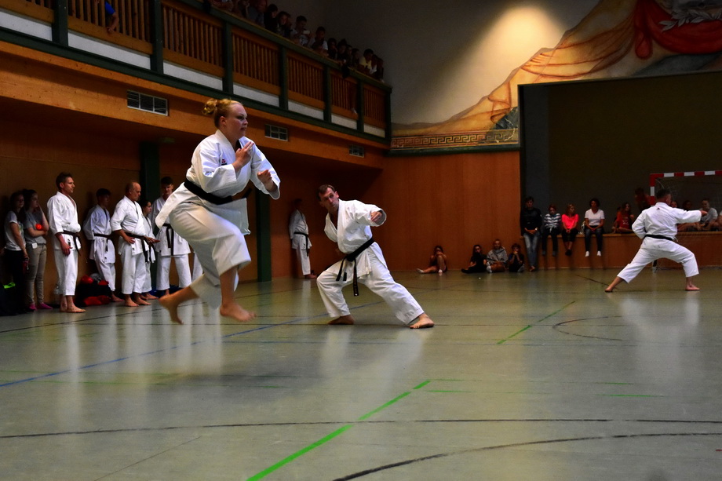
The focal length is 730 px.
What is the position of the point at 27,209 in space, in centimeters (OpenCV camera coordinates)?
(-391, -37, 855)

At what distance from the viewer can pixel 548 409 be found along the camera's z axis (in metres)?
2.94

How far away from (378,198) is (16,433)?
14.9 m

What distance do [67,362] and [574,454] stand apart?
10.7ft

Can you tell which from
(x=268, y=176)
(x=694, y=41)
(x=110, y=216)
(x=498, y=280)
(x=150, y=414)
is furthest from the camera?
(x=694, y=41)

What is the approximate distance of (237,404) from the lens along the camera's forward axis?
125 inches

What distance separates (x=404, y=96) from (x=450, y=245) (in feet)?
11.9

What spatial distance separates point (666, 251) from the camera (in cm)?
905

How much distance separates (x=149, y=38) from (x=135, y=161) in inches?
86.0

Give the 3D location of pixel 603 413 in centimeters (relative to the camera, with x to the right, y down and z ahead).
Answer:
(95, 67, 284)

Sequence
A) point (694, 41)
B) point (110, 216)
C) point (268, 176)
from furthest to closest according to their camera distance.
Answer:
point (694, 41) → point (110, 216) → point (268, 176)

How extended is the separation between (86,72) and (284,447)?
6.86 metres

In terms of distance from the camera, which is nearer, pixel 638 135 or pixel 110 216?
pixel 110 216

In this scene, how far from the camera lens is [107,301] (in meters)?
9.27

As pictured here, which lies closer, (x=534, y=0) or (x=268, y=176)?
(x=268, y=176)

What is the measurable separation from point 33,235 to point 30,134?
161 centimetres

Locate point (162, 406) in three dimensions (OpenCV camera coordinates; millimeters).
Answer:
(-859, 721, 3162)

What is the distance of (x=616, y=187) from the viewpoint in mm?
18125

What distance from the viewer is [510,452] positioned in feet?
7.79

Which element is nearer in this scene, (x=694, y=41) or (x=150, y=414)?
(x=150, y=414)

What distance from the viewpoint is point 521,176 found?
16484 millimetres

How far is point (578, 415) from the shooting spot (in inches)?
111

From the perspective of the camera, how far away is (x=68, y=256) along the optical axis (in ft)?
27.0
